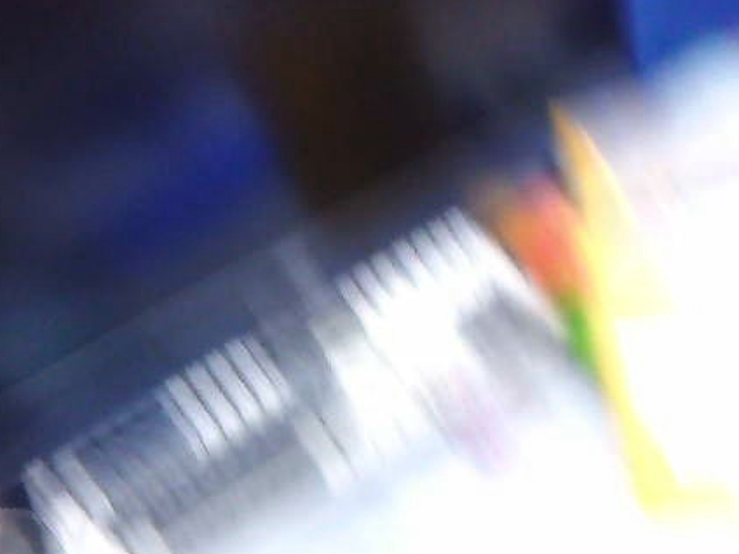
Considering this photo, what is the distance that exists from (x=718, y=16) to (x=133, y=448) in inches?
27.08

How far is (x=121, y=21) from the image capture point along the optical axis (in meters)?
0.424

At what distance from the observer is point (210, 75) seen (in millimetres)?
460

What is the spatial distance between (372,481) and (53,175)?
1.074 feet

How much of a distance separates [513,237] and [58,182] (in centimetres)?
42.6

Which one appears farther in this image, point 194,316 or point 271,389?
point 271,389

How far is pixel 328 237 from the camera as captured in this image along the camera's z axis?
0.549m

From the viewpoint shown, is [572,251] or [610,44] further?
[572,251]

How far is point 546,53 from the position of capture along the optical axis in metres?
0.572

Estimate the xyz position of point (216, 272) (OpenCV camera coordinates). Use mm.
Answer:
(-99, -3, 517)

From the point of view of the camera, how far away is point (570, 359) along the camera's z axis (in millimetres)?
642

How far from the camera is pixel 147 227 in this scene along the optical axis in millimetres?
481

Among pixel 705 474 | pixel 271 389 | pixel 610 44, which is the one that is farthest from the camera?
pixel 271 389

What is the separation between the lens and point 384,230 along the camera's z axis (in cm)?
57.0

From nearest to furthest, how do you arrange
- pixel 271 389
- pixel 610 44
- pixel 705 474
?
pixel 705 474
pixel 610 44
pixel 271 389

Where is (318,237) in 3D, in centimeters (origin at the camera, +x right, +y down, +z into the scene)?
(-3.5, -2.7, 54.4)

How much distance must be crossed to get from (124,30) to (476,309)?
0.376 m

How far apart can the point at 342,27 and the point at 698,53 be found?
0.472m

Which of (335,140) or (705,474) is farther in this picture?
(335,140)

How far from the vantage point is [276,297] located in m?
0.549

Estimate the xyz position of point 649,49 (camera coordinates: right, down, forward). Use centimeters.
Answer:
(27.0, -21.9, 77.0)

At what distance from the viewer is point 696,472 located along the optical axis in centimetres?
43.5

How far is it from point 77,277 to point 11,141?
0.089 m
